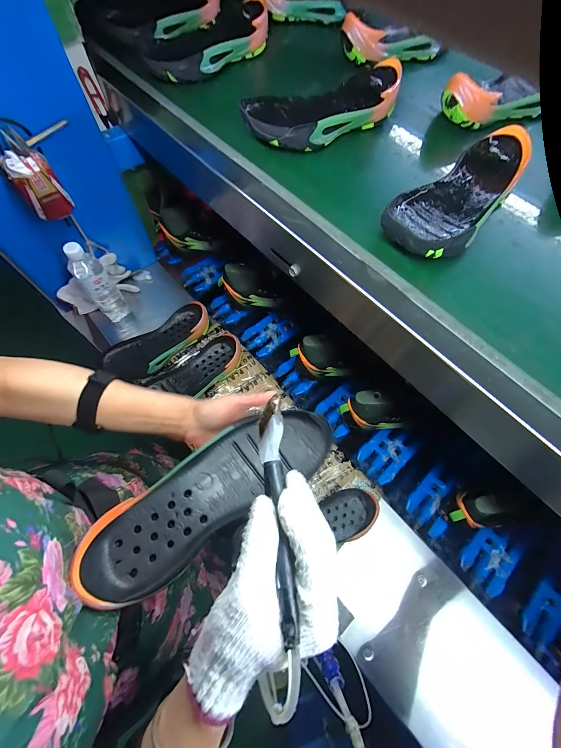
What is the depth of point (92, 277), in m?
0.653
